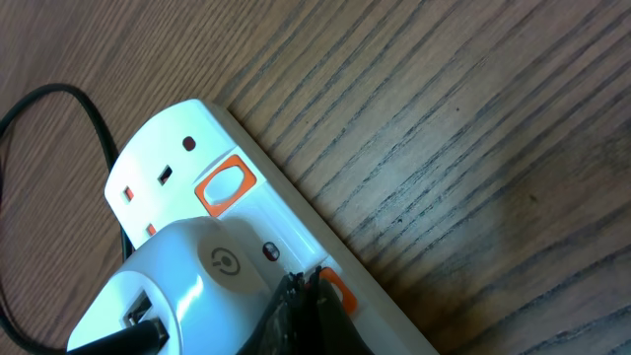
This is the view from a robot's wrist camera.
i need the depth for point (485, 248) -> Approximately 10.3 cm.
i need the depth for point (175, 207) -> Approximately 12.6 cm.
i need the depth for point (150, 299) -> Approximately 8.1 cm.
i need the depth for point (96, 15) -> Approximately 19.6 cm.
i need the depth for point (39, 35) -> Approximately 22.2 cm.
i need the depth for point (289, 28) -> Approximately 13.7 cm.
